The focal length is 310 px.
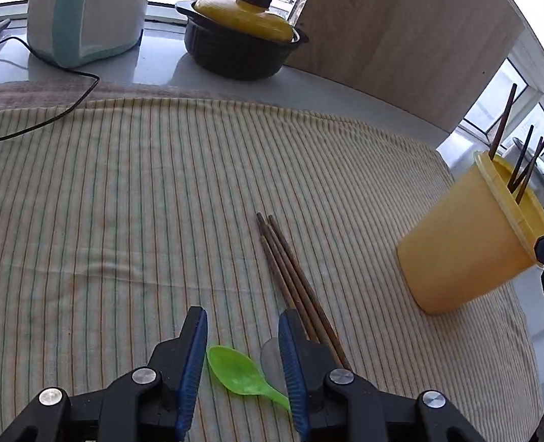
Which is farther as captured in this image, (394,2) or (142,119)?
(394,2)

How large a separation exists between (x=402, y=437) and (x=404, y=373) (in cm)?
19.5

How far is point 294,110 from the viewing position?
1.240ft

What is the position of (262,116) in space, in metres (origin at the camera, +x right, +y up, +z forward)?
(-0.009, 0.123, 0.352)

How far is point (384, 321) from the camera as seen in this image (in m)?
0.250

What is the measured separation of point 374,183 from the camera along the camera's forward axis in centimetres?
37.1

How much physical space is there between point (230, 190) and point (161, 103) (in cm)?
12.7

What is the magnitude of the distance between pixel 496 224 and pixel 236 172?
0.743 feet

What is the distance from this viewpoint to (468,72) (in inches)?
22.93

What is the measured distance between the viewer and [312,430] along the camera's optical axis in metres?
0.063

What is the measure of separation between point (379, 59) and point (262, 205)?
457 millimetres

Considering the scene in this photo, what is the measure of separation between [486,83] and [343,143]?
59.2 centimetres

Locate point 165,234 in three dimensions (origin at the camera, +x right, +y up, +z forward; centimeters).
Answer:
(-7.5, -0.9, 21.2)

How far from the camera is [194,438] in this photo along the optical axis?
142 mm

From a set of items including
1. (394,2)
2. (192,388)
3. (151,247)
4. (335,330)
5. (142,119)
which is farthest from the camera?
(394,2)

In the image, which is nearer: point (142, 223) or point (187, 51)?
point (142, 223)

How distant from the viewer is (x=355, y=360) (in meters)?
0.216

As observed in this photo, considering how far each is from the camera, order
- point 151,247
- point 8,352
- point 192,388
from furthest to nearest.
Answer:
1. point 151,247
2. point 8,352
3. point 192,388

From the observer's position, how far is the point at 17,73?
0.247 m

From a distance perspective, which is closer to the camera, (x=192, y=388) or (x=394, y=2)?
(x=192, y=388)

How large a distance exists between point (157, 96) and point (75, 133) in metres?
0.106

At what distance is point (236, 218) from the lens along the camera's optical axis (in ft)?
0.812

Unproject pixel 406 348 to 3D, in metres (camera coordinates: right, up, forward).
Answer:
(0.123, -0.110, 0.243)
